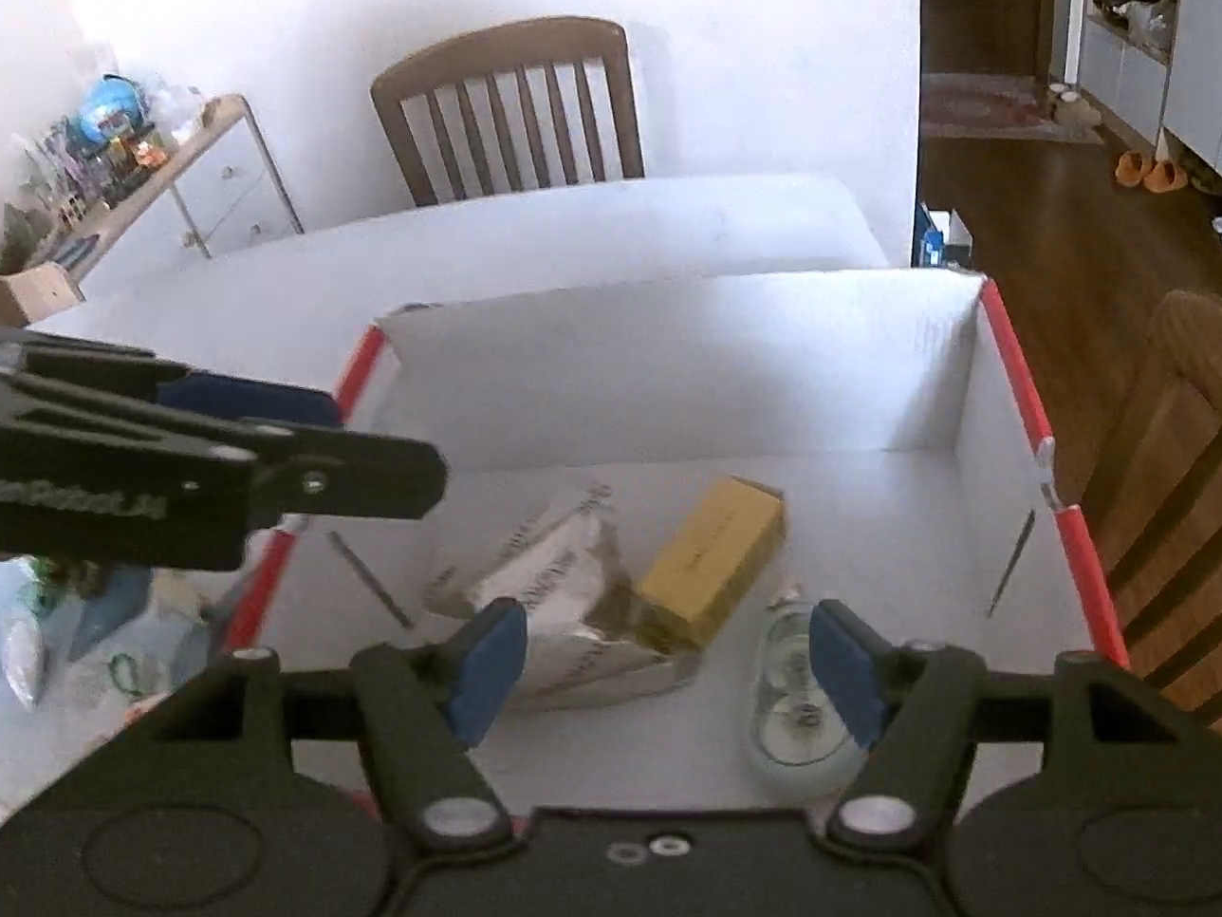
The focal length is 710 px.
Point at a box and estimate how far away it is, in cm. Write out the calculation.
Position in the image: (731, 535)
Edge pixels: (662, 627), (767, 486)
Span in pixels = sqrt((767 - 662)^2 + (627 - 486)^2) = 176 px
Real span ≈ 7.7 cm
Distance from the camera = focal length * real span / span in pixels = 710 * 7.7 / 176 = 31.1 cm
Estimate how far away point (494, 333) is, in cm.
31.3
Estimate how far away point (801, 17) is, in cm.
105.4
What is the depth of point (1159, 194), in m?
1.848
